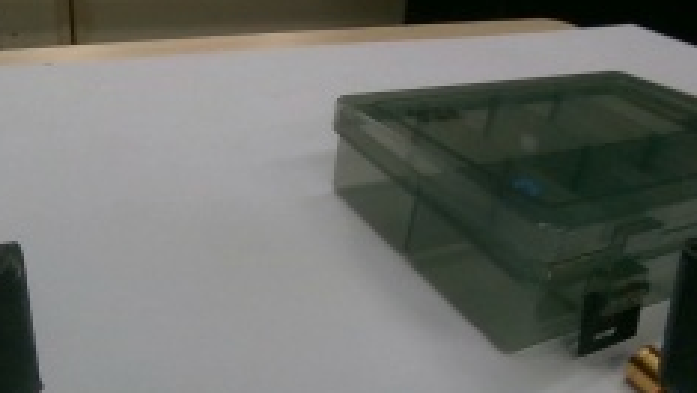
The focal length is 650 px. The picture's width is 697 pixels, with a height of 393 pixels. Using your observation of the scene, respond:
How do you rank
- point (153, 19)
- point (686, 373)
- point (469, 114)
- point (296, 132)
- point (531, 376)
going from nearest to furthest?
1. point (686, 373)
2. point (531, 376)
3. point (469, 114)
4. point (296, 132)
5. point (153, 19)

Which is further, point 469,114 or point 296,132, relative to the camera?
point 296,132

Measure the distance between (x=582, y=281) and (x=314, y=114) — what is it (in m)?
0.213

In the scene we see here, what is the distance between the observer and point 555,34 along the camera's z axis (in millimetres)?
656

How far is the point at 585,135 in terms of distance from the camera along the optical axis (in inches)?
13.75

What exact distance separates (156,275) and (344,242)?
8.2 centimetres

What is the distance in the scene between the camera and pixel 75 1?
146.6 centimetres

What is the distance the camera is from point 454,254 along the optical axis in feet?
0.806

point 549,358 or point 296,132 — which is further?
point 296,132

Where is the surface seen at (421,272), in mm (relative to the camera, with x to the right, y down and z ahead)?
(29, 31, 267)

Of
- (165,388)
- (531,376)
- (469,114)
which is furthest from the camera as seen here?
(469,114)

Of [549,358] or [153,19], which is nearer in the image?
[549,358]

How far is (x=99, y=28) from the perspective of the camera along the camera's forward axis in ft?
5.016

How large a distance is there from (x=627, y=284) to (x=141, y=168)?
217mm

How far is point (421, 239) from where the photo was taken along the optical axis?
26.2 centimetres

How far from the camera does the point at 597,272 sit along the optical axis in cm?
22.7

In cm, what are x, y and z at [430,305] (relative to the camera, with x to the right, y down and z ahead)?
(3.1, 4.2, 25.1)

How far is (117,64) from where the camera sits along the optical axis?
426 mm

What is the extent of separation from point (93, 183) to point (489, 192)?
17.7 centimetres

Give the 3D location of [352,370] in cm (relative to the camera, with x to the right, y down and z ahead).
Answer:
(0.1, 5.8, 21.5)

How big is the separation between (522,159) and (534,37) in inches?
15.59

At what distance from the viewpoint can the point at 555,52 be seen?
1.961ft

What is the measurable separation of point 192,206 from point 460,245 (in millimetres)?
120
